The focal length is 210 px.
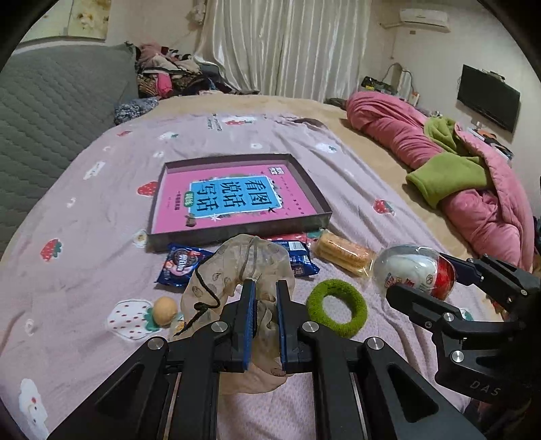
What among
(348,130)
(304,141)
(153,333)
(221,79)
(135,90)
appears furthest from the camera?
(221,79)

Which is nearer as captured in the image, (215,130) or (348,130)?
(215,130)

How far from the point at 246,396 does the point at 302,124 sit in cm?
86.2

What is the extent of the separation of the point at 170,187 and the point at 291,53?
264.5cm

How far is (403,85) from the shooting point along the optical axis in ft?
7.351

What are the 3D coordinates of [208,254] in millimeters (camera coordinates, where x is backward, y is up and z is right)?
(-283, -31, -81)

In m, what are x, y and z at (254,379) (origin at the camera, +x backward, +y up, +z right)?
(-0.101, -0.087, -0.008)

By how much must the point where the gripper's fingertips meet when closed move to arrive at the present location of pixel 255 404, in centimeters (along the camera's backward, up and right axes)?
(-1.9, -13.1, -1.1)

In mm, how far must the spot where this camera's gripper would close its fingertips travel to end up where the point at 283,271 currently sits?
14

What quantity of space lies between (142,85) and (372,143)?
1.688m

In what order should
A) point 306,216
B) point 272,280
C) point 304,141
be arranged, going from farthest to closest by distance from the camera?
point 304,141 > point 306,216 > point 272,280

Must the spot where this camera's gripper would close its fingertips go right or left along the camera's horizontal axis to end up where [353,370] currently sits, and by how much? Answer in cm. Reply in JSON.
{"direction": "right", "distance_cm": 3.4}

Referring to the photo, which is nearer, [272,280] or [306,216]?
[272,280]

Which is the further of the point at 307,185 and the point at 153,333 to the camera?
the point at 307,185

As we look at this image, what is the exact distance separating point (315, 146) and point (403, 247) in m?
0.562

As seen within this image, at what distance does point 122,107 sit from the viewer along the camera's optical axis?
85.1cm

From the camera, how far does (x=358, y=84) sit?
234.1 cm

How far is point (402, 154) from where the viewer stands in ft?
2.125

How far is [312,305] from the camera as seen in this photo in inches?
8.81

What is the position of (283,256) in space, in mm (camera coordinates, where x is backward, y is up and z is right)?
(-143, -17, 11)

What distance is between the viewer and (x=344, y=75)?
2.213m

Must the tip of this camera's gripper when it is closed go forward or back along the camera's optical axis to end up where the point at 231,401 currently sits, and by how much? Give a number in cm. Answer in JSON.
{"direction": "forward", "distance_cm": 1.9}

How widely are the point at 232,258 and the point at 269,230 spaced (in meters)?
0.198

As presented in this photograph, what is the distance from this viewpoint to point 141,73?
111.4 cm

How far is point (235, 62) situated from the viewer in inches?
72.14

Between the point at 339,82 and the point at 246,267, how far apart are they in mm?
3235

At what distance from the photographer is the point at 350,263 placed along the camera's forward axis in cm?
27.8
